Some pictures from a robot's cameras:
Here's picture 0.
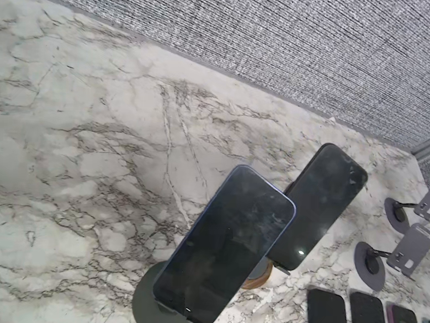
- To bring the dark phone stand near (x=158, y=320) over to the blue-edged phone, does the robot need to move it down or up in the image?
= up
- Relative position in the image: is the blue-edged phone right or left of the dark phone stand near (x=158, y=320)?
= right
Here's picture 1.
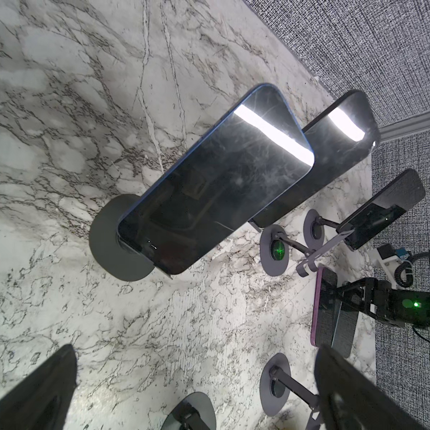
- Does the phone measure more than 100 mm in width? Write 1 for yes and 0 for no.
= 0
